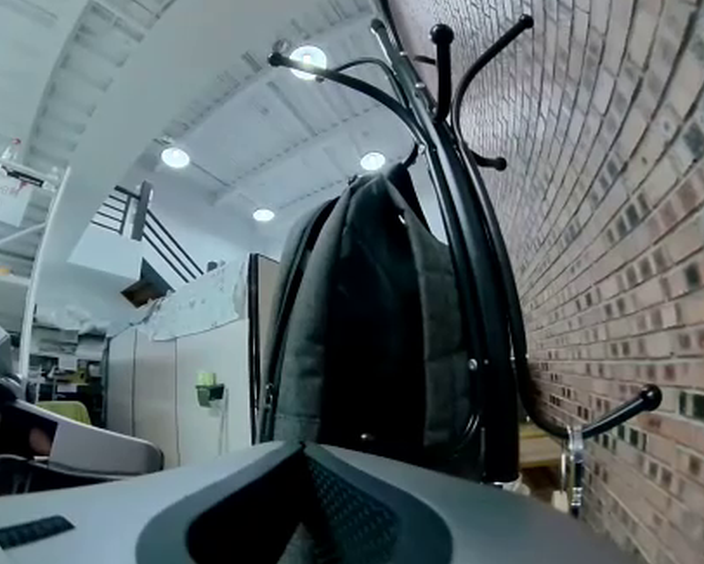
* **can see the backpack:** yes
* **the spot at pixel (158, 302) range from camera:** 194 cm
